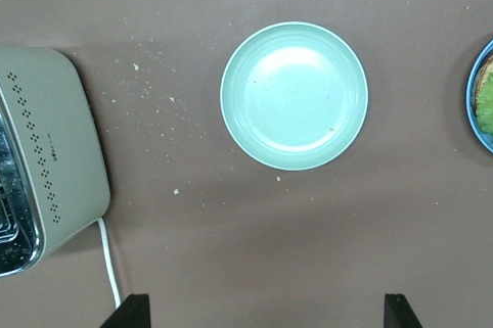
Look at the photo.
Input: Quick one: is the blue plate at 294,89 under 16 cm wide? (yes/no)
Output: no
Input: What's the range from the camera to the toaster?
Output: 40.7 cm
